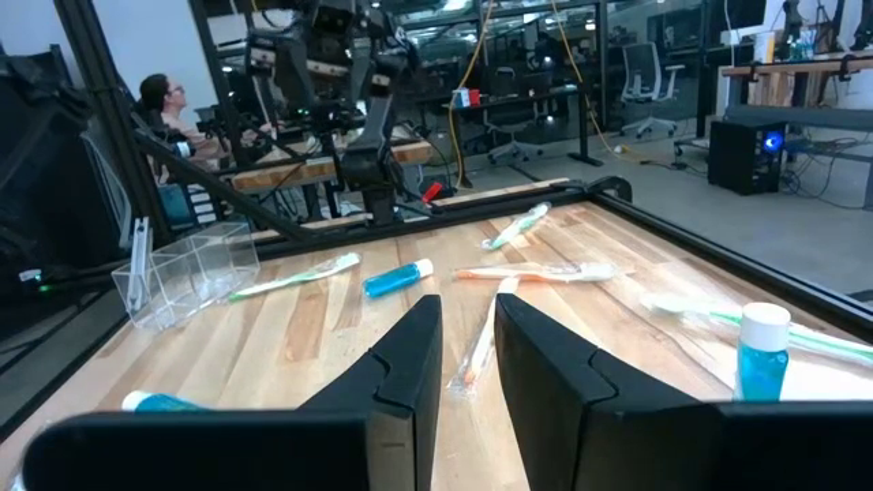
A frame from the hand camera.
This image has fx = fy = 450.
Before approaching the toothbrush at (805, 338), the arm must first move 28.4 centimetres right and 13.8 centimetres down.
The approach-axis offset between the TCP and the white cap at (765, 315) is 12.4 centimetres.
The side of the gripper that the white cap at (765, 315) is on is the right.
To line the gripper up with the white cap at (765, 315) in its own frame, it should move 17.6 centimetres right and 7.0 centimetres down.
